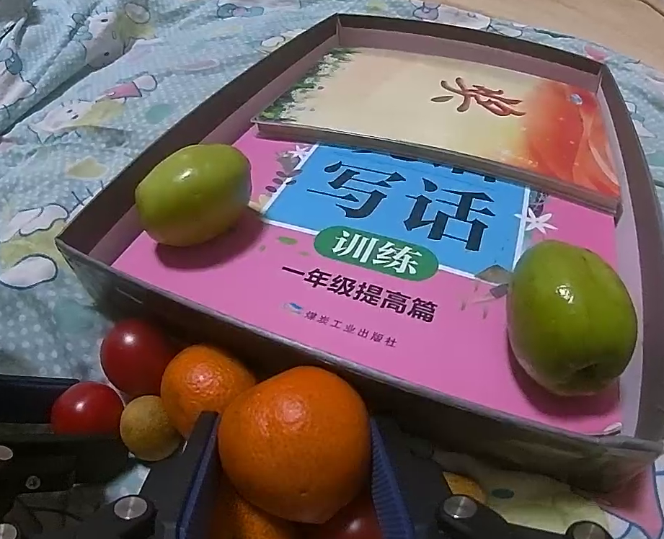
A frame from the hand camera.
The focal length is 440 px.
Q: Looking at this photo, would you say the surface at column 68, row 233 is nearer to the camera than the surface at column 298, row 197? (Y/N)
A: Y
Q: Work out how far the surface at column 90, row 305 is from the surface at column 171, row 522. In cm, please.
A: ~12.8 centimeters
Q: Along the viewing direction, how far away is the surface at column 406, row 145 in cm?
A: ~21.9 centimeters
